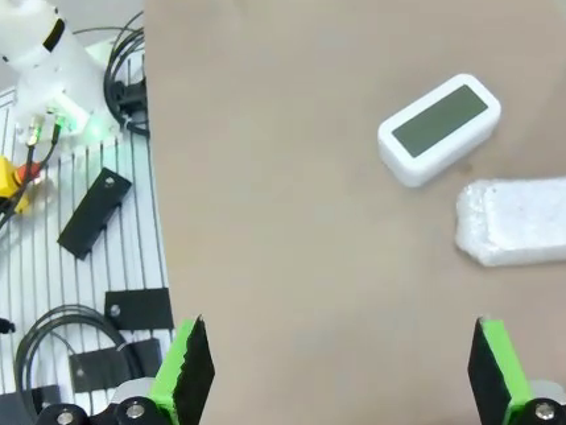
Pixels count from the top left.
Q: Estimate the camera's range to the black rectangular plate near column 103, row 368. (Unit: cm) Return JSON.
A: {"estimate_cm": 61.2}
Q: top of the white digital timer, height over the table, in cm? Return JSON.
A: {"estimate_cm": 4.6}
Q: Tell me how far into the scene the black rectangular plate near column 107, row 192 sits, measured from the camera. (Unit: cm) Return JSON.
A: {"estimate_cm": 72.0}
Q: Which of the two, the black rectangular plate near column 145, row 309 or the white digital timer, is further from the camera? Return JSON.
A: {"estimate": "black rectangular plate"}
